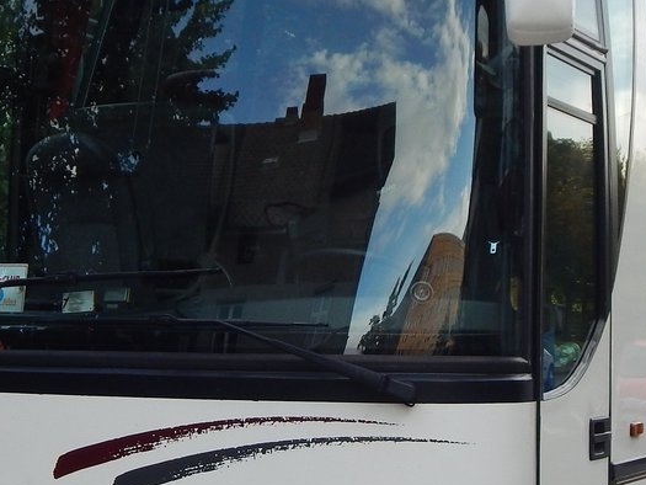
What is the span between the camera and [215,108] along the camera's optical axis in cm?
529

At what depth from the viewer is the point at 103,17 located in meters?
5.57

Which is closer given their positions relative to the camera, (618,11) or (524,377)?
(524,377)

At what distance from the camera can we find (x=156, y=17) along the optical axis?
547 centimetres

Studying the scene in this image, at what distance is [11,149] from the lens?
5.62m

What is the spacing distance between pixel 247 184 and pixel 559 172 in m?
1.10

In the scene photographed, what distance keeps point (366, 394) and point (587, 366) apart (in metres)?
1.11

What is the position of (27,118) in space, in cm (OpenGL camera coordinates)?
(-105, 44, -565)

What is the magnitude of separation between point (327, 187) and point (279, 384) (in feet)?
2.14

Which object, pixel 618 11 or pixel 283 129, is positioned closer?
pixel 283 129

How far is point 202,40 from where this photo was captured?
537 centimetres

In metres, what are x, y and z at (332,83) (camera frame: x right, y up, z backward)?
(0.03, 0.52, -5.22)

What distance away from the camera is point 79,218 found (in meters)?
5.38

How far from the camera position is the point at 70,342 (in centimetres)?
533

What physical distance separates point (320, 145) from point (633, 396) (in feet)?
6.10

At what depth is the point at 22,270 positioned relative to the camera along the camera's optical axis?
5455mm

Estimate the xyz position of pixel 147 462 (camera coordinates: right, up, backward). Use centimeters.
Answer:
(-57, -72, -519)

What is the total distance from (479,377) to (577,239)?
3.10 ft

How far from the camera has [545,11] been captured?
4.61 m

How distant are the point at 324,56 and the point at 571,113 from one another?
1.00m
